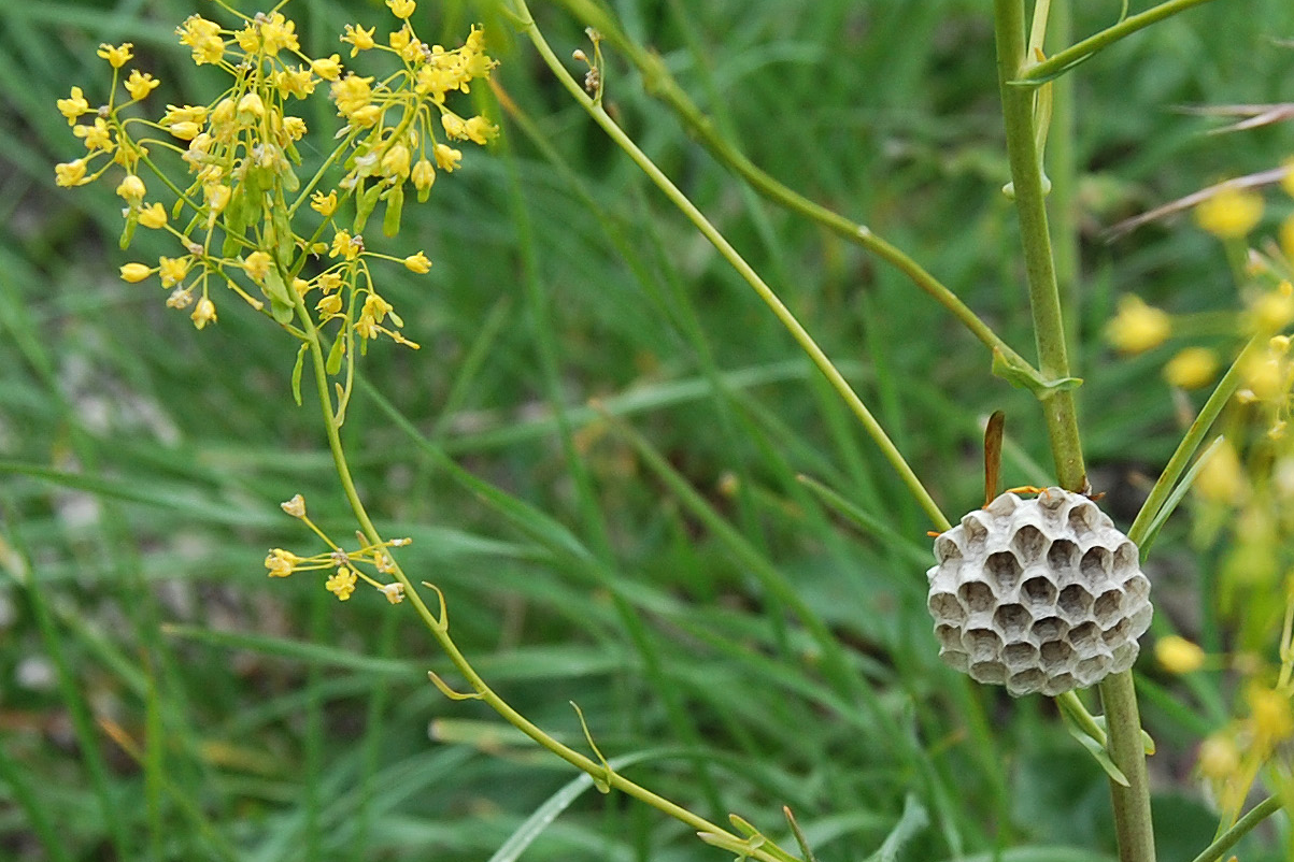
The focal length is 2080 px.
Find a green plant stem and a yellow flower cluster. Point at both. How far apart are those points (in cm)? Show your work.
Green plant stem: pixel (656, 800), depth ≈ 27.3 cm
Yellow flower cluster: pixel (272, 162), depth ≈ 26.6 cm
Difference across the image ≈ 9.6 cm
Depth difference = 27.3 − 26.6 = 0.7 cm
Distance = √(difference across the image² + depth difference²) = √(9.6² + 0.7²) = 9.6 cm
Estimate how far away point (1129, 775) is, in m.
0.289
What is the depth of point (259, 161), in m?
0.265
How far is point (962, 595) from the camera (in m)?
0.272
